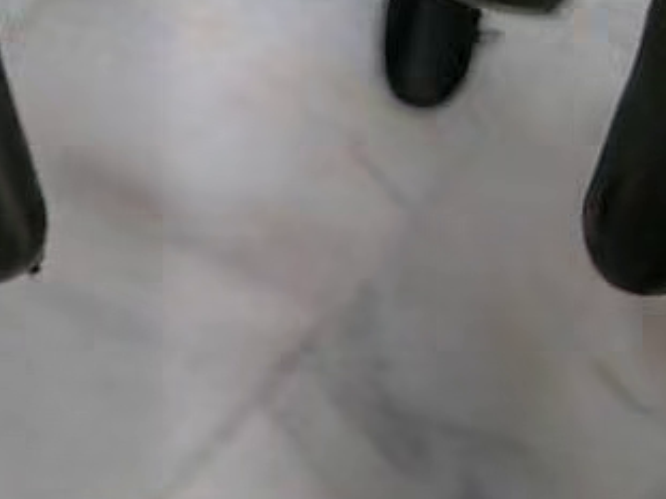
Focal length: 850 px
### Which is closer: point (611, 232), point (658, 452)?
It looks like point (611, 232) is nearer.

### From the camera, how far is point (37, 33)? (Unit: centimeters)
Maybe 62.5 centimetres.

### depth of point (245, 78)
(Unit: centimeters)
Approximately 63.1 centimetres.

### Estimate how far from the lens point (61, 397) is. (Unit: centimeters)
It's roughly 61.6 centimetres from the lens.

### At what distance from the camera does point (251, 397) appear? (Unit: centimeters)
Around 61.9 centimetres.

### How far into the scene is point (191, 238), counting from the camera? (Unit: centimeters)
The camera is 62.6 centimetres from point (191, 238).

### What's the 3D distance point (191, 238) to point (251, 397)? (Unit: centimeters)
It's about 12.5 centimetres.

